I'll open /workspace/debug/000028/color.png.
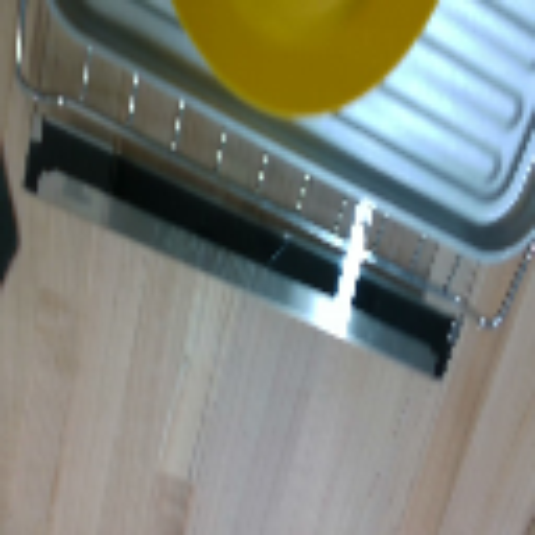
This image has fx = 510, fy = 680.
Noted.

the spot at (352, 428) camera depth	37.5 cm.
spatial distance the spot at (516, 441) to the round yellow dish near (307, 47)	26.9 cm.
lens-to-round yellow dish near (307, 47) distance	23.1 cm.
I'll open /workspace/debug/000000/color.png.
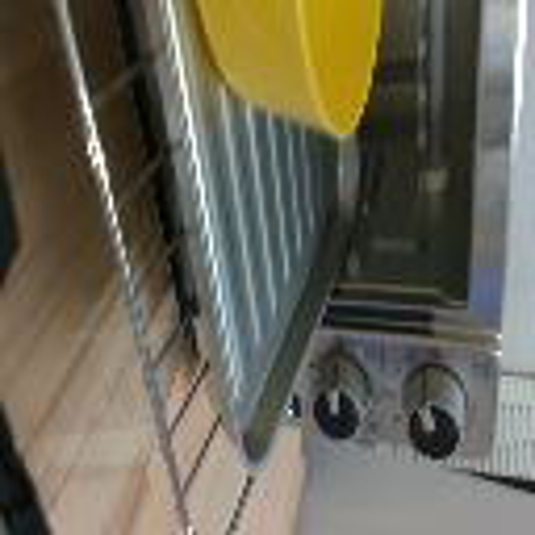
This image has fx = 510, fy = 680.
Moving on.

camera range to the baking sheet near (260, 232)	25.5 cm.
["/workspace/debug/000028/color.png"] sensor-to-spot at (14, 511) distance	37.5 cm.
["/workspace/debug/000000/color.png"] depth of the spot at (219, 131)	21.1 cm.
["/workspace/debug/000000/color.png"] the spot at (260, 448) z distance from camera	24.8 cm.
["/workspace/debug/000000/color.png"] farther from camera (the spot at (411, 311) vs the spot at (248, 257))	The spot at (411, 311).
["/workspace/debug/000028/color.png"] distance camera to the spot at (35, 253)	32.1 cm.
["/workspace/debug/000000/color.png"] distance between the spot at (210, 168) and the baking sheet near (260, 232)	5.4 cm.
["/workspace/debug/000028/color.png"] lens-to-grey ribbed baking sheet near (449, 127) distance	25.8 cm.
